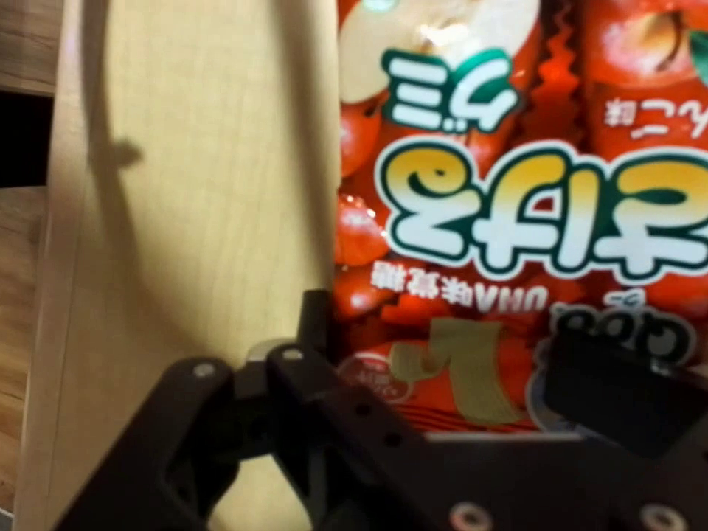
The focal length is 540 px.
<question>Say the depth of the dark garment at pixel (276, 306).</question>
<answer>I can't answer that: there isn't a dark garment in the photo.</answer>
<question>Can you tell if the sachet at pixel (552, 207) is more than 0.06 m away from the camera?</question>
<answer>yep</answer>
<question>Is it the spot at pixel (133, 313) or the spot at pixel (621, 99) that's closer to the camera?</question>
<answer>Between the spot at pixel (621, 99) and the spot at pixel (133, 313), the nearer to the camera turns out to be the spot at pixel (621, 99).</answer>
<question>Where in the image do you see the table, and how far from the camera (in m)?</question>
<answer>(198, 147), 0.168 m</answer>
